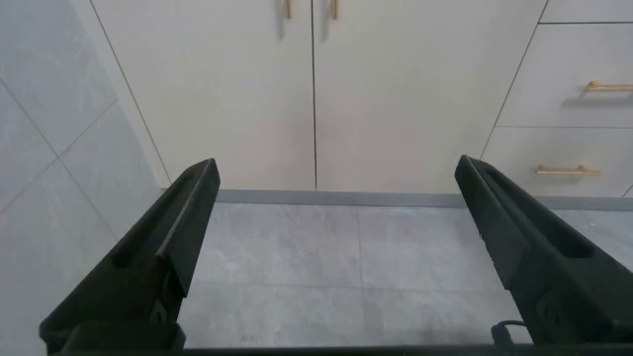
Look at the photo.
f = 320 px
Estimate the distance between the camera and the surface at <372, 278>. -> ~34.0 in
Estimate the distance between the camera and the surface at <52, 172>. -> ~22.2 in
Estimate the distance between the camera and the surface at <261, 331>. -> ~30.1 in
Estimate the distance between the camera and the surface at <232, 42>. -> ~25.3 in
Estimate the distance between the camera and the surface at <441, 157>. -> ~33.1 in
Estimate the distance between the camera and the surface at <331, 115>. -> ~29.9 in
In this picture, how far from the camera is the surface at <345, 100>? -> ~28.8 in
